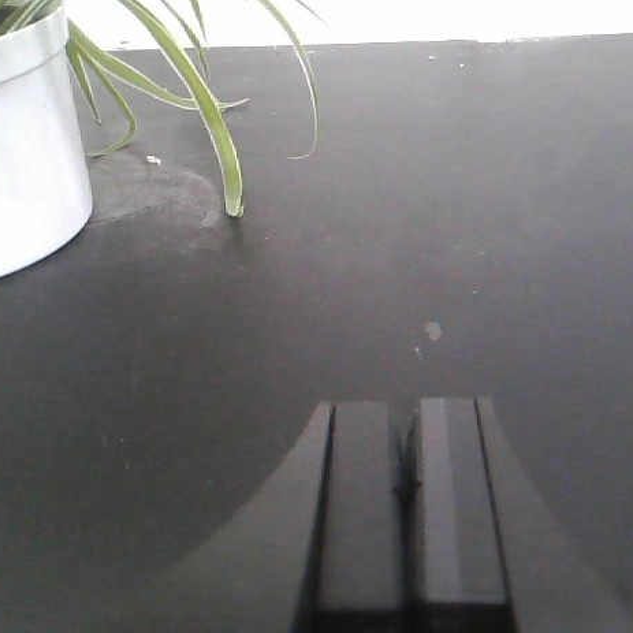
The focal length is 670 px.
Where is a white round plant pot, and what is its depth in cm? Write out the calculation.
Pixel: (37, 203)
Edge pixels: (36, 22), (36, 260)
Span in pixels = 260 - 22 = 238 px
True span ≈ 13.5 cm
Distance = focal length * true span / span in pixels = 670 * 13.5 / 238 = 38.0 cm
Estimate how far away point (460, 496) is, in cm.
9.1
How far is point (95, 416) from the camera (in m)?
0.30
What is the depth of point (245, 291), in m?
0.38
